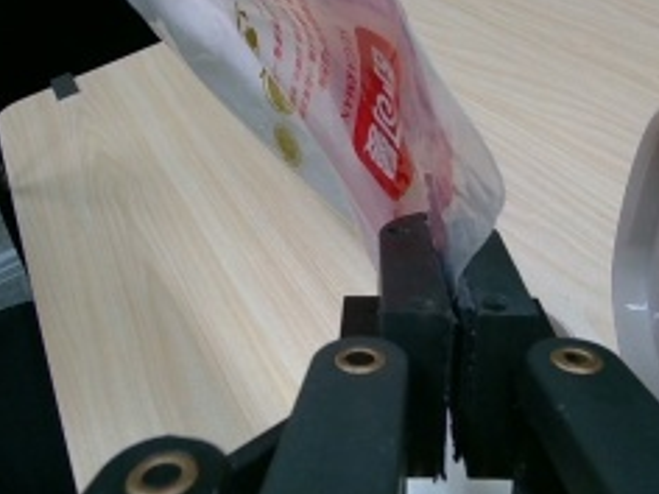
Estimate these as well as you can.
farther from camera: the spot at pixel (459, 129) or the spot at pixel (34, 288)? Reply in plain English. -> The spot at pixel (34, 288) lies farther out.
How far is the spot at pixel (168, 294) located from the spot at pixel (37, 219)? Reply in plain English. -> About 14.7 centimeters apart.
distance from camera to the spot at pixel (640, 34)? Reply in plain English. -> Roughly 44.3 centimeters from the viewpoint.
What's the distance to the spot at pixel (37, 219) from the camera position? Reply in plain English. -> Looks like 44.6 centimeters.
